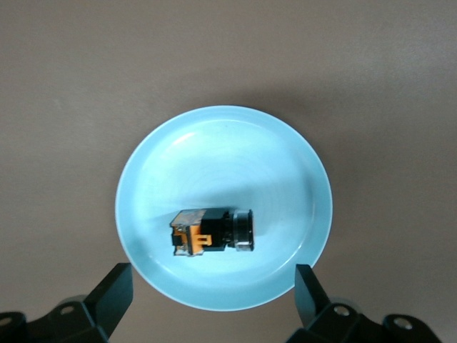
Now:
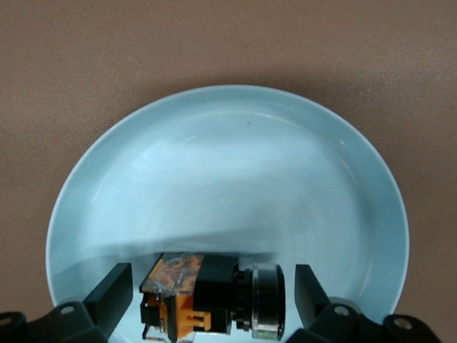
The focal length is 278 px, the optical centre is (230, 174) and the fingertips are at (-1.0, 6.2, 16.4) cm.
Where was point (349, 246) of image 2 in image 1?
[299, 199]
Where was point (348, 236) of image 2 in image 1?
[297, 193]
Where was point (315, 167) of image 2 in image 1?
[272, 151]
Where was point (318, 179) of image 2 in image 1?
[274, 158]
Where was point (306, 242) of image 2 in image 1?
[271, 198]
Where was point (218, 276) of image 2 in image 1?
[214, 216]
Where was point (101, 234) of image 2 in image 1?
[144, 201]
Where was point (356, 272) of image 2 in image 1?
[305, 216]
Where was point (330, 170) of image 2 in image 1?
[282, 152]
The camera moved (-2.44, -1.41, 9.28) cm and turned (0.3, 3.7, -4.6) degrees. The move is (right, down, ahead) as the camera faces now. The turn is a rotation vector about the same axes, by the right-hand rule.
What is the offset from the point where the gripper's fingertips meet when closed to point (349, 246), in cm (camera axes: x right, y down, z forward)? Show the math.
Same point in image 1: (299, 199)
Lens distortion: small
Without the rotation = (299, 199) rotated by (-0.3, -3.7, 4.6) degrees = (278, 205)
Parallax in x = 278 - 349 = -71 px
Pixels from centre = 278 - 230 = 48 px
Depth = (focal length * move right - pixels from centre * move ahead) / parallax = (278 * (-2.44) - 48 * 9.28) / (-71) = (-678.32 - 445.44) / (-71) = -1123.76 / (-71) = 15.8 cm
Right of the camera = (x - centre x) * depth / focal length = (349 - 230) * 15.8 / 278 = 6.8 cm
Down from the camera = (y - centre y) * depth / focal length = (246 - 174) * 15.8 / 278 = 4.1 cm
From the fingertips = (right, down, depth) - fingertips = (6.8, 4.1, 15.8) - (-1.0, 6.2, 16.4) = (7.8, -2.1, -0.6) cm
If I closed now, would that point be between the fingertips? no
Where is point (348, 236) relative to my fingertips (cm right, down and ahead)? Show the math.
Same point in image 1: (297, 193)
Lens distortion: small
Without the rotation = (297, 193) rotated by (-0.3, -3.7, 4.6) degrees = (277, 199)
Parallax in x = 277 - 348 = -71 px
Pixels from centre = 277 - 230 = 47 px
Depth = (focal length * move right - pixels from centre * move ahead) / parallax = (278 * (-2.44) - 47 * 9.28) / (-71) = (-678.32 - 436.16) / (-71) = -1114.48 / (-71) = 15.7 cm
Right of the camera = (x - centre x) * depth / focal length = (348 - 230) * 15.7 / 278 = 6.7 cm
Down from the camera = (y - centre y) * depth / focal length = (236 - 174) * 15.7 / 278 = 3.5 cm
From the fingertips = (right, down, depth) - fingertips = (6.7, 3.5, 15.7) - (-1.0, 6.2, 16.4) = (7.7, -2.7, -0.7) cm
If I closed now, would that point be between the fingertips? no
